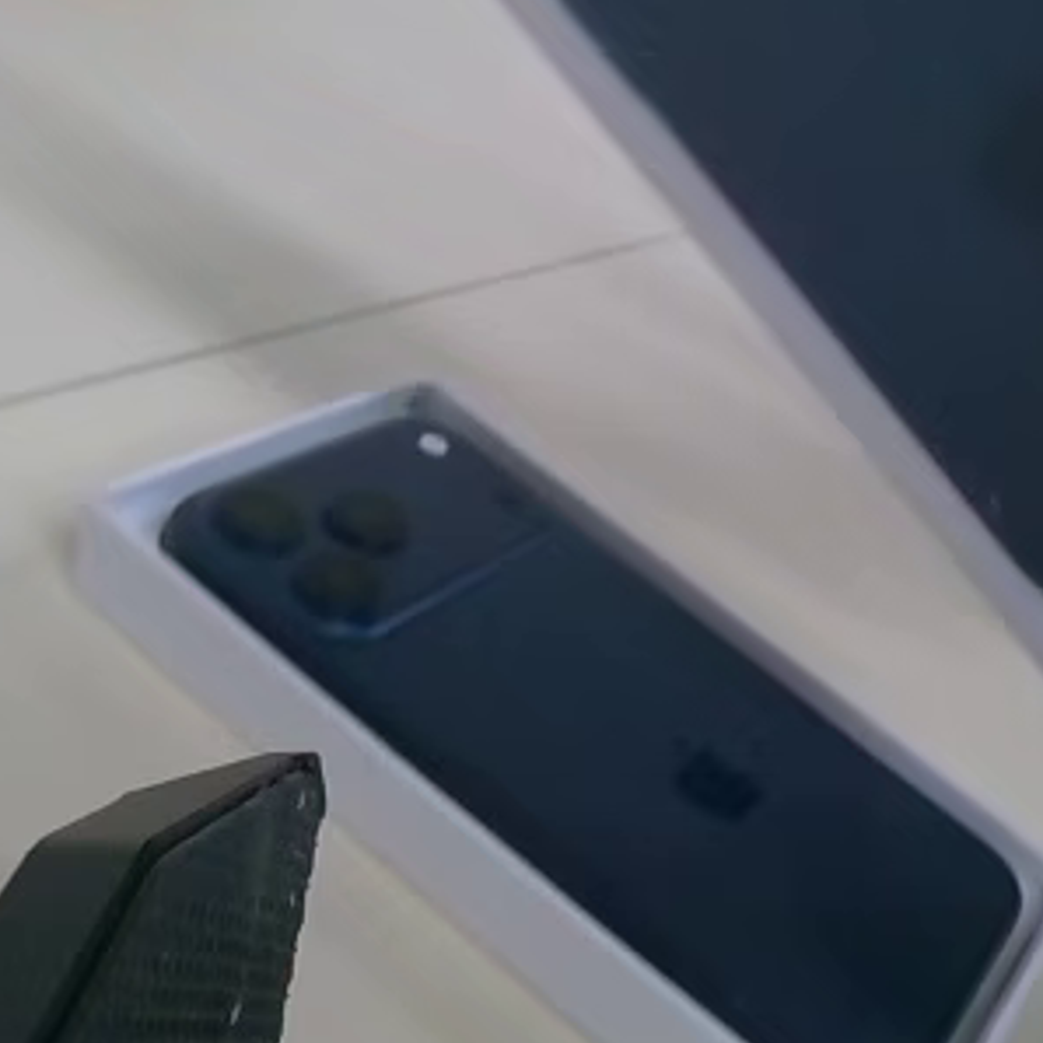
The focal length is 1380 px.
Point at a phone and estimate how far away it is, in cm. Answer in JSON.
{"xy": [733, 838], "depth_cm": 23.2}
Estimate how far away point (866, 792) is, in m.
0.256
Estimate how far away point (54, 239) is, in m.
0.297
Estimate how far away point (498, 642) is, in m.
0.243
